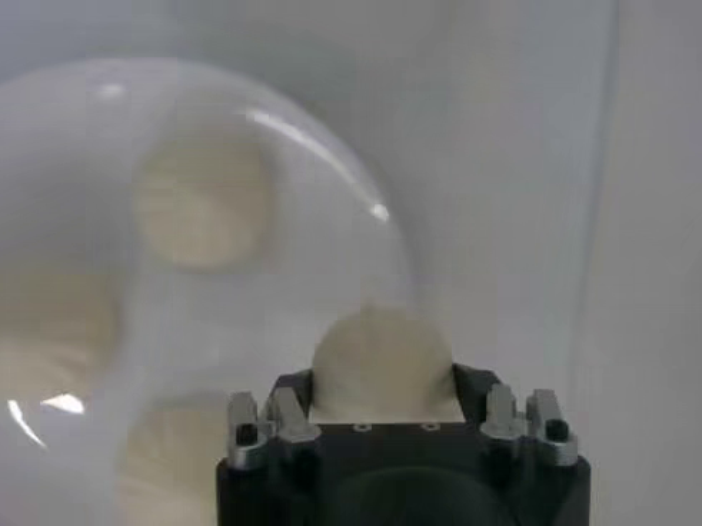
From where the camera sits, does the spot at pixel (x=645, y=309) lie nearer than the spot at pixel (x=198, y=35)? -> No
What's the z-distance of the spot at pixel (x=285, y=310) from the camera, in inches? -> I'd estimate 12.3 in.
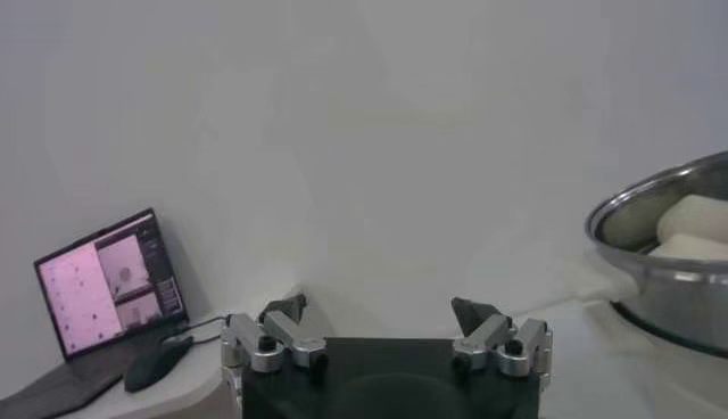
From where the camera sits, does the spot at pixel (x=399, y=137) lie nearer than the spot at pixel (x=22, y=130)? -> Yes
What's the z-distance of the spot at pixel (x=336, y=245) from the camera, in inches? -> I'd estimate 29.3 in.
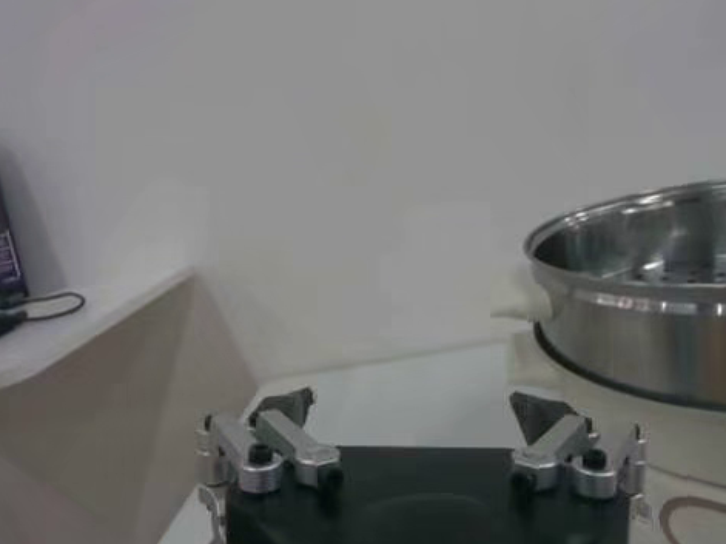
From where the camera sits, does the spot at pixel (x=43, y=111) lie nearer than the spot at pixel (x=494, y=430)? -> No
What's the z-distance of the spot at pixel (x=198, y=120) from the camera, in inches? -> I'd estimate 29.3 in.
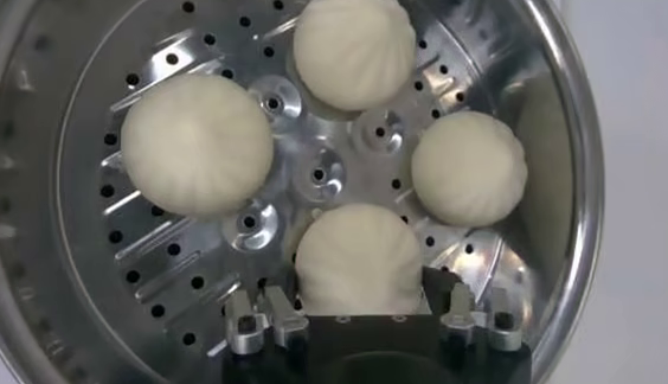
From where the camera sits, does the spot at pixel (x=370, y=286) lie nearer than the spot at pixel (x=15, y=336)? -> No
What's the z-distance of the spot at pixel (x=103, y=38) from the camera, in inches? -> I'd estimate 8.2 in.
